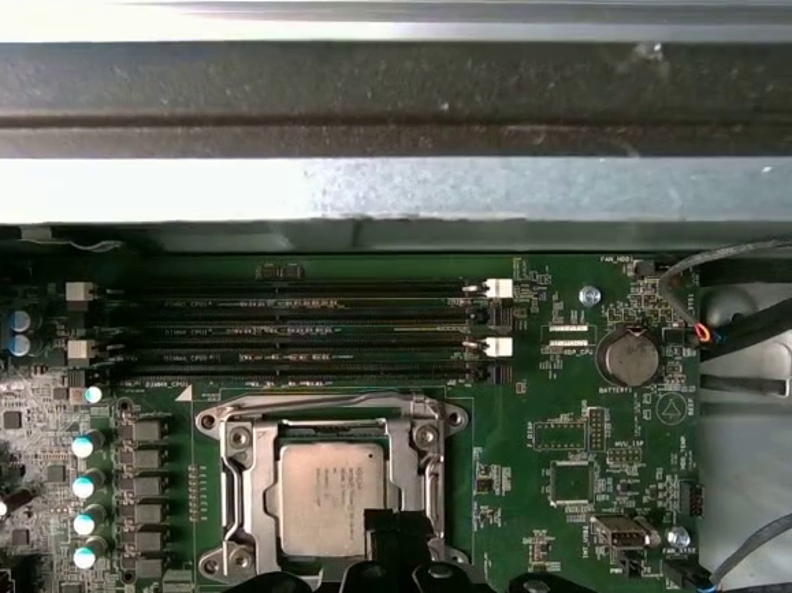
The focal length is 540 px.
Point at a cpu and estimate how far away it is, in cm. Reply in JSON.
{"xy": [334, 496], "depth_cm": 19.9}
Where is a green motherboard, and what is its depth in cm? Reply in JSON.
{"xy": [560, 442], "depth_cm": 20.8}
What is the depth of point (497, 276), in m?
0.206
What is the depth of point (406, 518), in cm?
14.0
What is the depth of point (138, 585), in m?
0.206
